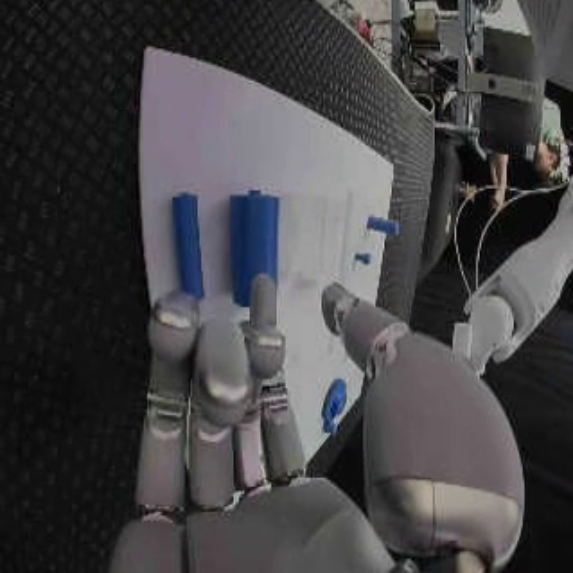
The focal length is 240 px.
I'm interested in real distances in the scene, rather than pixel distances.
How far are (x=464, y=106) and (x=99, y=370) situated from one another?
1.451 m

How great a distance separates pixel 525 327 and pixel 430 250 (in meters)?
1.199

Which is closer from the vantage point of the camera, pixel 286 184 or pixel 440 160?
pixel 286 184

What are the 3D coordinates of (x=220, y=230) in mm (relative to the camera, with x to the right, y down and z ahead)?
(-44, -30, 158)

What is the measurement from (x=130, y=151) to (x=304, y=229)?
14.9 centimetres

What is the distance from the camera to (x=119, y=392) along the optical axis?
122 millimetres

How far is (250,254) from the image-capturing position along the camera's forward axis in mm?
148

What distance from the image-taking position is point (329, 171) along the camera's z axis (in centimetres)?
23.5

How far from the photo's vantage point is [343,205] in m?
0.266

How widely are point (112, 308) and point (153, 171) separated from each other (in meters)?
0.063

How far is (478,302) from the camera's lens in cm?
31.9

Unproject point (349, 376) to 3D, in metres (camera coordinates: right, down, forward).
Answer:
(0.109, 0.124, 0.396)

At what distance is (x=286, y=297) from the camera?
0.222m

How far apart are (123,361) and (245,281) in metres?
0.086

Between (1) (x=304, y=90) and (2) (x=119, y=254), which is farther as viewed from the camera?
(1) (x=304, y=90)

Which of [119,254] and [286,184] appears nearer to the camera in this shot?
[119,254]

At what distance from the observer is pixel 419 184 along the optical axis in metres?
0.538

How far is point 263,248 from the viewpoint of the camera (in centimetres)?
14.7

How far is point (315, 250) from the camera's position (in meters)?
0.239

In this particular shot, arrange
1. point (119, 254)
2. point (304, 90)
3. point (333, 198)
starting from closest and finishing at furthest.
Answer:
point (119, 254) → point (304, 90) → point (333, 198)

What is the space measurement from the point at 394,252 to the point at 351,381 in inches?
8.93

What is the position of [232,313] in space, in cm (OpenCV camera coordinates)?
(-3.9, 1.5, 17.1)

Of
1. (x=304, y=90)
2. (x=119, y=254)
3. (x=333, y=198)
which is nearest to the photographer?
(x=119, y=254)
